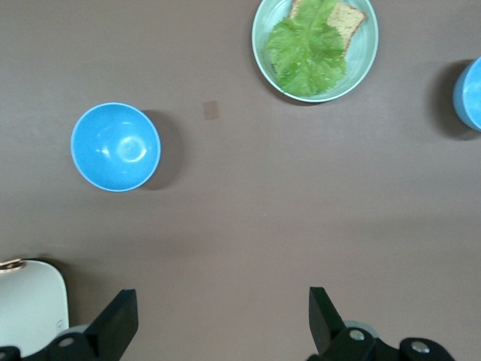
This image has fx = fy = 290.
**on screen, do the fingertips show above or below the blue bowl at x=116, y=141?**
The fingertips appear below the blue bowl at x=116, y=141 in the image.

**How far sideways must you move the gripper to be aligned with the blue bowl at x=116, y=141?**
20.3 centimeters to the left, roughly.

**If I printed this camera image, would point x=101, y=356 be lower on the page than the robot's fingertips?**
Yes.

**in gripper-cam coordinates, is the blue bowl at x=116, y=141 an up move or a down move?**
Up, in its own frame.

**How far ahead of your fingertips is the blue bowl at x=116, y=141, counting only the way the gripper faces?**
I'd say 33.4 centimeters.

